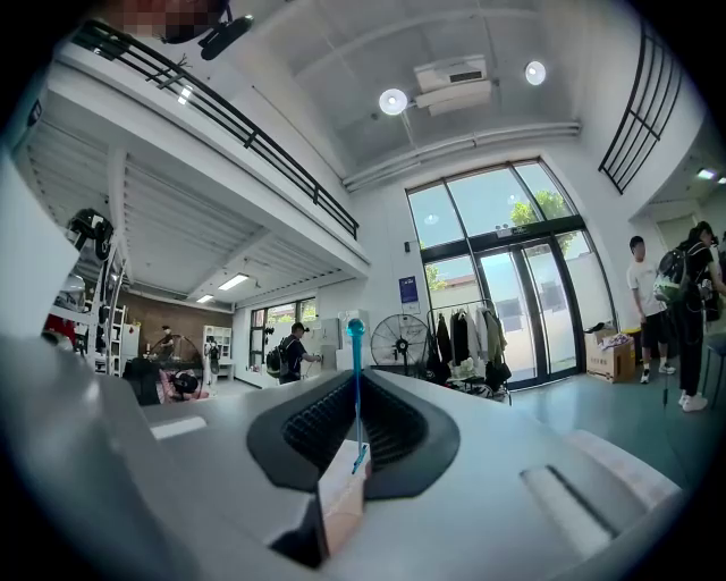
Q: Does point <467, 201> sit beyond the 2 metres mark from the camera? True or false?
A: true
Q: Is point <331, 328> more distant from the camera than 7 metres? True or false?
A: false
Q: Along the camera's optical axis, how much farther is point <369, 264> than point <239, 247>?
A: 1.07 metres
Q: As seen in the photo, which lies farther from the camera: point <450, 344> or point <264, 293>?
A: point <264, 293>
Q: Point <235, 328> — depth?
A: 5.04 metres
Q: Please give distance of point <331, 328> from point <264, 293>.
A: 2.89 metres
